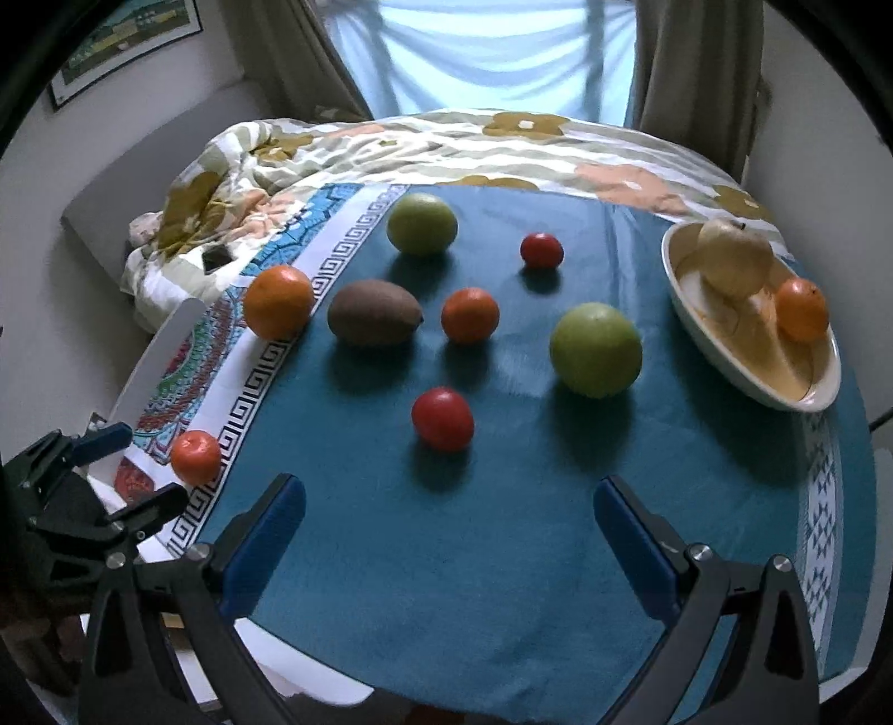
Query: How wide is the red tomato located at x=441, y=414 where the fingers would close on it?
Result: 29 millimetres
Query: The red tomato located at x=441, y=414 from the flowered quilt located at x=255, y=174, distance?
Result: 1081 millimetres
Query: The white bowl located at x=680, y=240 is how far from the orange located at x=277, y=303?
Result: 325 millimetres
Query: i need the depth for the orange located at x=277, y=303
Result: 214 millimetres
